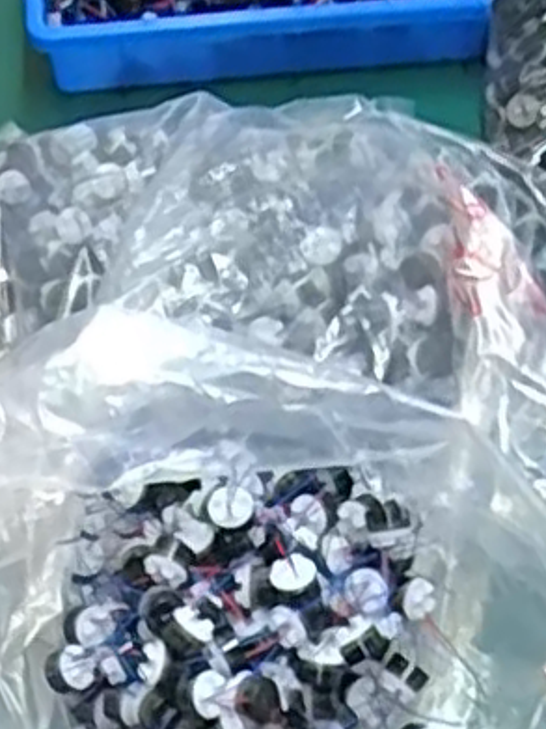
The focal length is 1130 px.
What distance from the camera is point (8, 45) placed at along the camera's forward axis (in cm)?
87.2

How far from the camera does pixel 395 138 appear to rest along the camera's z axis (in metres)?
0.700

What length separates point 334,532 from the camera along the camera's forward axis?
1.838 feet

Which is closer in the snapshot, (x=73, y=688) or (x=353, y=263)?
(x=73, y=688)

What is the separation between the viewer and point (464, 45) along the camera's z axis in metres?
0.846

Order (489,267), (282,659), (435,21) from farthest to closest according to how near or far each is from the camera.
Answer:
(435,21)
(489,267)
(282,659)

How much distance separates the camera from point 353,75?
33.81 inches

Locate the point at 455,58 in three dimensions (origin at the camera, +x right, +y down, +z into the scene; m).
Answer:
(0.130, -0.218, 0.858)

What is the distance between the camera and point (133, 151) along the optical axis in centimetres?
72.6

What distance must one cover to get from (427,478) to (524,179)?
0.868 ft

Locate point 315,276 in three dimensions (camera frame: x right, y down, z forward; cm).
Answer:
(2.3, -4.7, 63.9)

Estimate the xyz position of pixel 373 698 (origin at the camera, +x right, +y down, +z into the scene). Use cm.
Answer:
(5.0, 16.6, 55.5)

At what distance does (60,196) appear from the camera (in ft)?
2.314

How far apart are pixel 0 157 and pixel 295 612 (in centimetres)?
38.4

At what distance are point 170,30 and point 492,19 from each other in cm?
22.2

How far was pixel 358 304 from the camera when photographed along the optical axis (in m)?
0.565

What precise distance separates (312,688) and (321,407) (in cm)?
13.6

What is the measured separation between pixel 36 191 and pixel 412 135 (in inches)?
9.15

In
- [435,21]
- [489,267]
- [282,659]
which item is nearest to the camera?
[282,659]

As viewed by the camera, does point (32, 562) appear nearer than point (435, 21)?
Yes

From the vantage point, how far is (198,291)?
0.534 m

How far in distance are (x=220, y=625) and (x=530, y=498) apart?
168 mm

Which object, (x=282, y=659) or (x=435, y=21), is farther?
(x=435, y=21)
